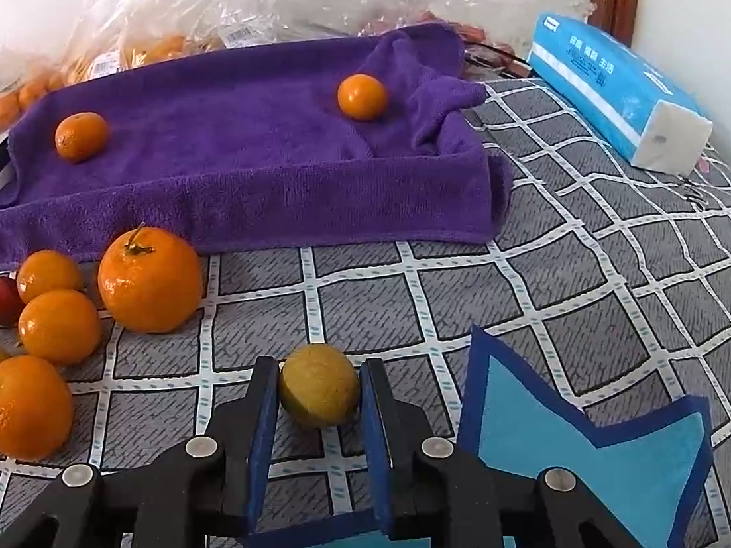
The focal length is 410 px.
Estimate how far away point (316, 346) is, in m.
0.117
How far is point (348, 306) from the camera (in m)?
0.155
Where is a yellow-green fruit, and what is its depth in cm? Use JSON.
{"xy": [318, 383], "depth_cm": 10.6}
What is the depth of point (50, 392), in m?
0.113
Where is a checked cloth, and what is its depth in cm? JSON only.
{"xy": [609, 279], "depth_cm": 13.7}
